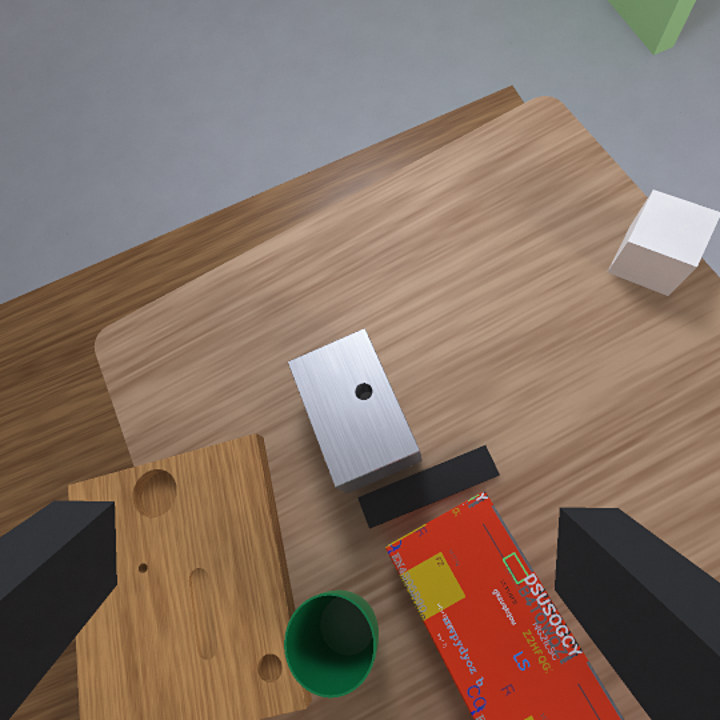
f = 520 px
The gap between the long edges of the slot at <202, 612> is 0.013 metres.
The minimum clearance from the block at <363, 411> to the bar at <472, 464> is 0.006 metres.
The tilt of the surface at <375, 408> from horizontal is 0°.
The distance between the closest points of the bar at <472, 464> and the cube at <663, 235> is 0.157 metres.
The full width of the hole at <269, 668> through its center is 0.016 metres.
